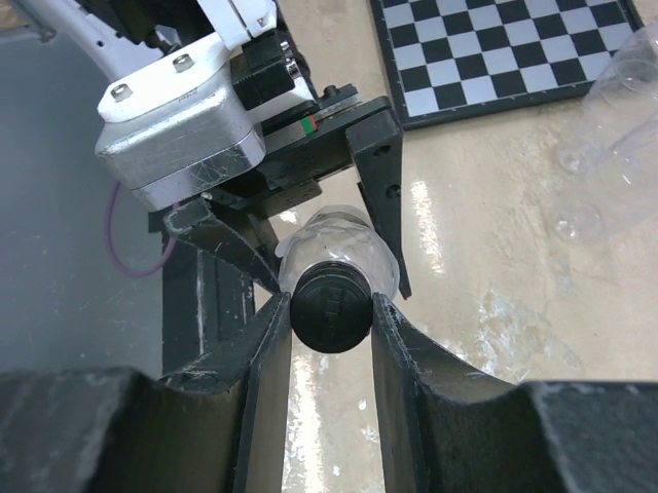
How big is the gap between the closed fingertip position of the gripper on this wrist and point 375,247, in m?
0.049

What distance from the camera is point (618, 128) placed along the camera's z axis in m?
0.376

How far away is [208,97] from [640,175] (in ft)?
1.089

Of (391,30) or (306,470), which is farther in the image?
(391,30)

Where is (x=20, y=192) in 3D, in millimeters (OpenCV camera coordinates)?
(-439, -83, 553)

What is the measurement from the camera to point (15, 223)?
53.9 centimetres

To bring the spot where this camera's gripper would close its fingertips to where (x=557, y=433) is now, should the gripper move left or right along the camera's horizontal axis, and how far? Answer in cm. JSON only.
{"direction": "right", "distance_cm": 1.9}

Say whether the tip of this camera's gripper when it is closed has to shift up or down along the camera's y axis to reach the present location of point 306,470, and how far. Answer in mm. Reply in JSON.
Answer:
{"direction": "down", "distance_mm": 19}

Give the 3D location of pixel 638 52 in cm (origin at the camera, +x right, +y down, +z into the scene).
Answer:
(24.4, -16.2, 32.3)

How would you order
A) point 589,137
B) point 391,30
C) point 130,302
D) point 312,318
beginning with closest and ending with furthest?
point 312,318
point 589,137
point 130,302
point 391,30

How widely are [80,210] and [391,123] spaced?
1.707 ft

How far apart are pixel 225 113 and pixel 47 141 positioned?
0.617 meters

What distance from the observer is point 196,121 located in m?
0.105

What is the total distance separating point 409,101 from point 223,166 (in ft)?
1.422

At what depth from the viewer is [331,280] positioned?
0.140 metres

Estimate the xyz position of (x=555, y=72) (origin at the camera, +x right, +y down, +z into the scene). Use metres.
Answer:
(0.264, -0.218, 0.484)

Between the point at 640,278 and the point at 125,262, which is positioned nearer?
the point at 640,278

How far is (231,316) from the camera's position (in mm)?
467

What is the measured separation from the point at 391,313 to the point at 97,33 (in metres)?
0.393

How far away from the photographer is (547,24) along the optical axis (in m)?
0.505

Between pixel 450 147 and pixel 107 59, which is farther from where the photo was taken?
pixel 450 147

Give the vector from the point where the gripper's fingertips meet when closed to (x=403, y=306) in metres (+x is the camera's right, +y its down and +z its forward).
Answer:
(0.075, 0.042, 0.299)

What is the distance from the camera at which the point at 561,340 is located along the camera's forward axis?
1.375ft

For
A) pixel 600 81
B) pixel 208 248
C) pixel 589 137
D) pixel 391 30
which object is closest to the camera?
pixel 208 248

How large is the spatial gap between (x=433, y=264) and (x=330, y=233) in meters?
0.293

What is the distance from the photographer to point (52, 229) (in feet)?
1.735

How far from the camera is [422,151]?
19.67 inches
